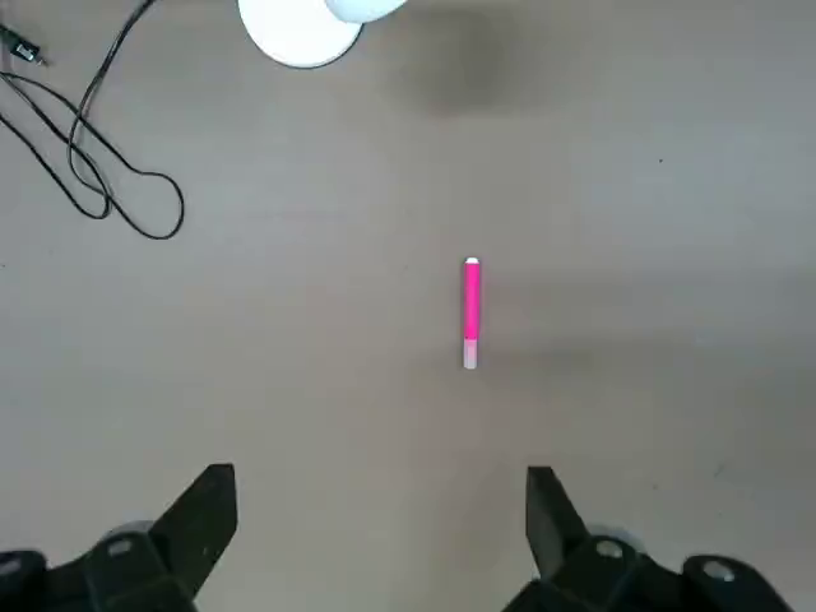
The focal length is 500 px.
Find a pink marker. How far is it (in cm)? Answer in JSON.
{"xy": [472, 264], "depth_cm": 57.9}
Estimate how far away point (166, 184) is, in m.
0.576
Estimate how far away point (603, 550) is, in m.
0.094
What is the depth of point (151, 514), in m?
0.638
